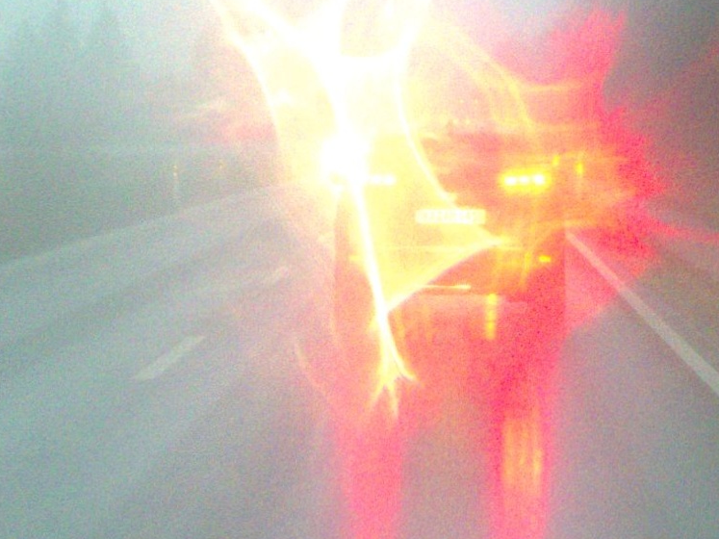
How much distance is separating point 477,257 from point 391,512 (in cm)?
194

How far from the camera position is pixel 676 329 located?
78.2 ft

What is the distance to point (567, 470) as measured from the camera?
23840mm

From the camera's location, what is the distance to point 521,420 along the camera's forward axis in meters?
23.9

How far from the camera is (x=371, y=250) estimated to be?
2384cm

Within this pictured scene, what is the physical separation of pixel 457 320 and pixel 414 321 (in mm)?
327

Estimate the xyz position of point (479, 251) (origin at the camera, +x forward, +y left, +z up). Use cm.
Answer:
(2376, -87, 13)

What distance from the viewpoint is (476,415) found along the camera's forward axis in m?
23.8

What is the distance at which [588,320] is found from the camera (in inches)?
937

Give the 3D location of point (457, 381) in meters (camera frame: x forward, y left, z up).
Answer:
(23.81, -0.71, -0.80)

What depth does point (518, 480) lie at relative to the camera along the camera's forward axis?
78.1ft

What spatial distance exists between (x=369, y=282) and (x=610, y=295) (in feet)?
5.73

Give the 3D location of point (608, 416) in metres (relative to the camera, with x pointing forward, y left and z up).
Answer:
(23.69, -1.79, -1.05)

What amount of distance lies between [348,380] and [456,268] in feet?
3.75

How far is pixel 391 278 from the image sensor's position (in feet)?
78.3

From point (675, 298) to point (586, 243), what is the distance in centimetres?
75

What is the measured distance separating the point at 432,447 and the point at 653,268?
2.04 metres

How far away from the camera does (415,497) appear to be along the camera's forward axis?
938 inches
